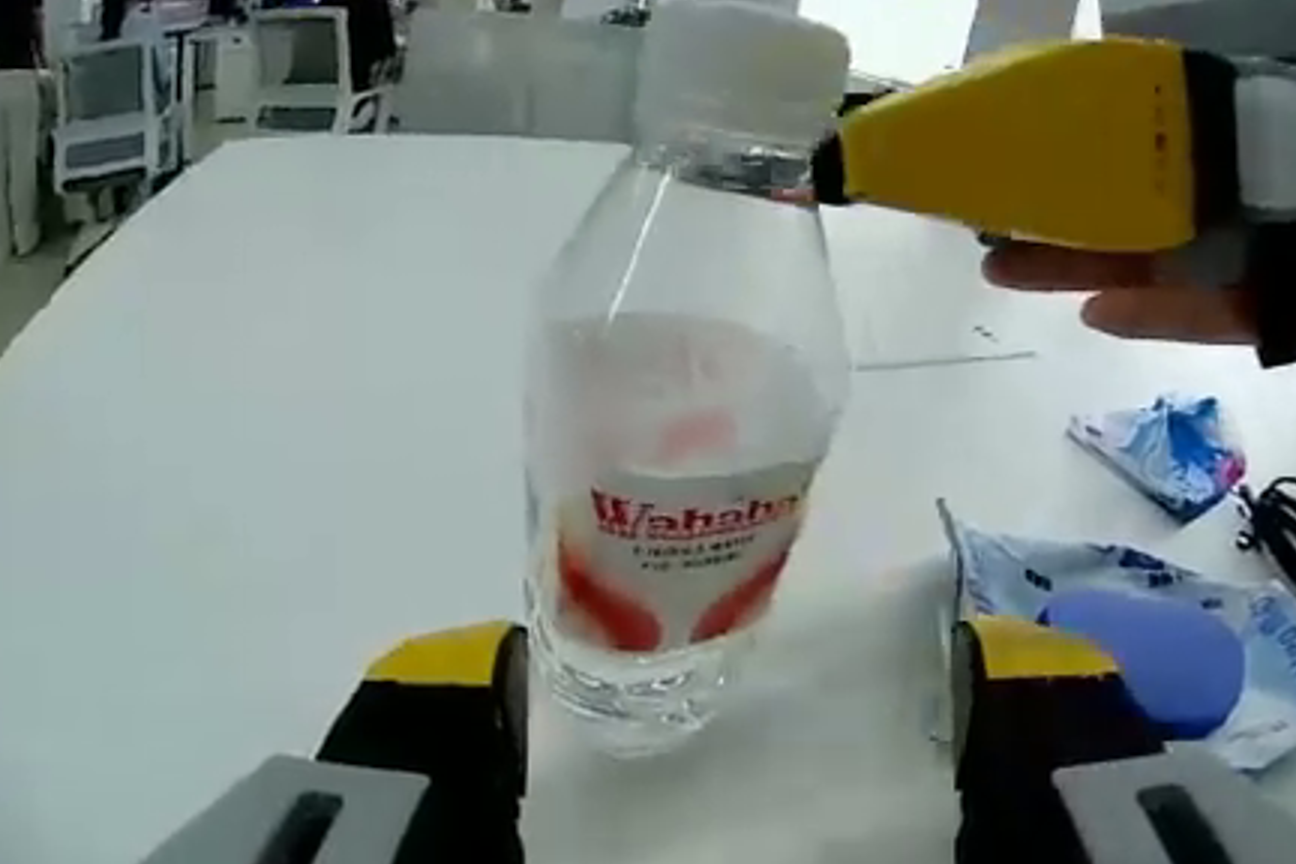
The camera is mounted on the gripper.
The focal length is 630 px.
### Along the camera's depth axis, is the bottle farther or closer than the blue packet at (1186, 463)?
closer

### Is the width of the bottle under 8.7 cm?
yes

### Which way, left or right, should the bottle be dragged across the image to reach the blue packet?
right

